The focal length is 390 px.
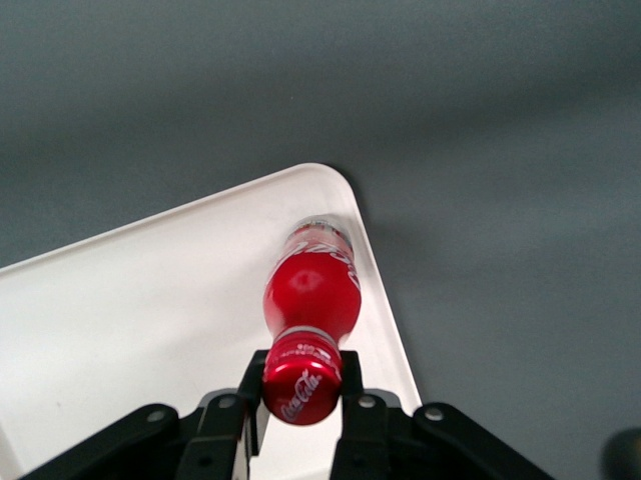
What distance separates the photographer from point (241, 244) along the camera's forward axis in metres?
0.315

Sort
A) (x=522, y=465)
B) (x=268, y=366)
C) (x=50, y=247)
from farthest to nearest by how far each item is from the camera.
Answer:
(x=50, y=247) → (x=268, y=366) → (x=522, y=465)

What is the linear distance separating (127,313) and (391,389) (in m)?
0.233

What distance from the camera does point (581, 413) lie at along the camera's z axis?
331 millimetres

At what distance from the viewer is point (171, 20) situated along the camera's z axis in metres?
0.291

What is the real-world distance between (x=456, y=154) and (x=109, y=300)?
0.309 metres

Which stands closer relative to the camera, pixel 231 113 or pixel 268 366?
pixel 268 366

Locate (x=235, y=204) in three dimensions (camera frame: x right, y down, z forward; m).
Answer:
(-0.072, -0.029, 0.310)

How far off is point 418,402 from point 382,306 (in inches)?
3.54

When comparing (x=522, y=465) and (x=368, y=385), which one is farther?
(x=368, y=385)

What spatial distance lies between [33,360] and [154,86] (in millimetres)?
258

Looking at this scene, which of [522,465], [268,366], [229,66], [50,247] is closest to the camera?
[522,465]

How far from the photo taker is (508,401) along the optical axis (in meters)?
0.331

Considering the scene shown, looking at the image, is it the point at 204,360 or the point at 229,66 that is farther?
the point at 204,360

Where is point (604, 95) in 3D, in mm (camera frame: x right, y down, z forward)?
(214, -111, 293)

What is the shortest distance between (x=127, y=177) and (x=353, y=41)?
0.207 meters

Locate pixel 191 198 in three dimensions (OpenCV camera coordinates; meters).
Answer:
(-0.107, -0.034, 0.310)

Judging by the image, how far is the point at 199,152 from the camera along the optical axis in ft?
1.001

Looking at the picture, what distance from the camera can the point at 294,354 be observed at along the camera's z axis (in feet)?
0.409

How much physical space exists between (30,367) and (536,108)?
18.62 inches

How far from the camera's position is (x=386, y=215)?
1.016ft

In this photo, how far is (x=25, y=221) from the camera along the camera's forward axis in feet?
1.036

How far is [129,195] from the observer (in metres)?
0.311
